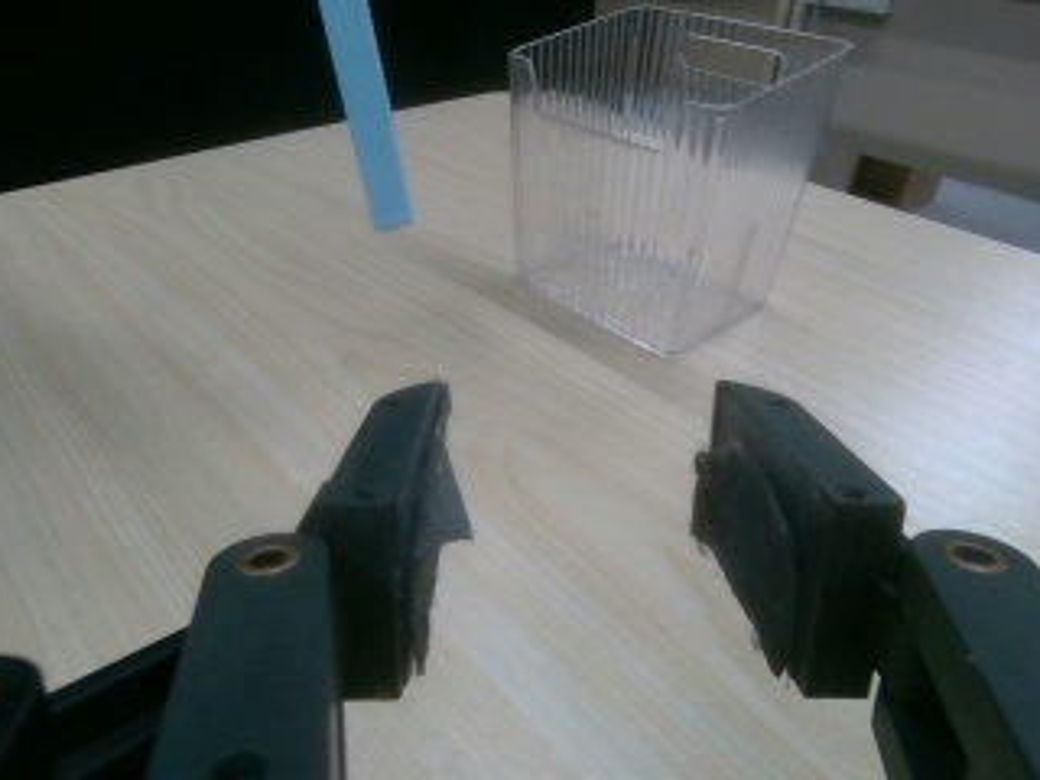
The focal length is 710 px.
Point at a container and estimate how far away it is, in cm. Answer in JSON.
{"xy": [680, 86], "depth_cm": 33.6}
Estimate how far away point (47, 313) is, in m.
0.315
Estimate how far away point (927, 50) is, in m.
1.413
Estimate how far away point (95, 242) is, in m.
0.374
